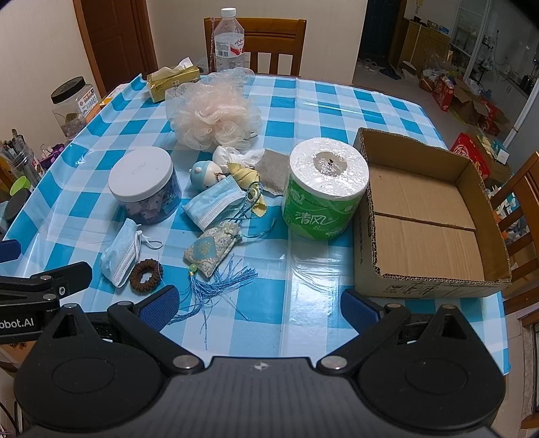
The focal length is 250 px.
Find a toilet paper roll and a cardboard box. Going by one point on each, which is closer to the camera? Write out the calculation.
Toilet paper roll: at (328, 178), depth ~ 26.6 cm
Cardboard box: at (427, 238), depth ~ 32.5 cm
Compare the depths: 26.6 < 32.5
Closer: toilet paper roll
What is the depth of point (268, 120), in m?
0.487
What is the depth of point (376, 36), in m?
2.581
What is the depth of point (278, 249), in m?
0.331
